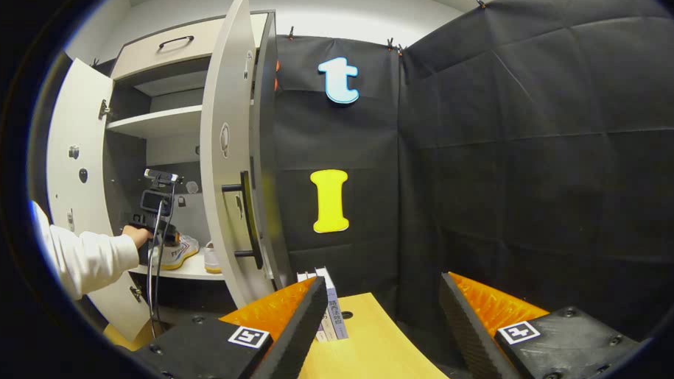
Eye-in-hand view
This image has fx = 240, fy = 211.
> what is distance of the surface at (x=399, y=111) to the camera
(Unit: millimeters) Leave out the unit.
1176
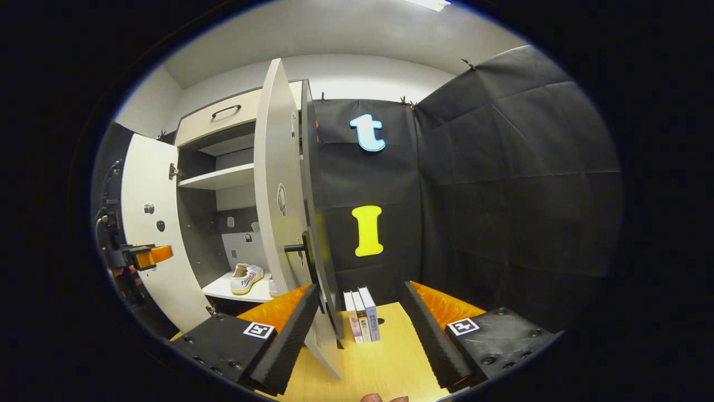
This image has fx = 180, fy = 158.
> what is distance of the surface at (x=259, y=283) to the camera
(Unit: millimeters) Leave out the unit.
544
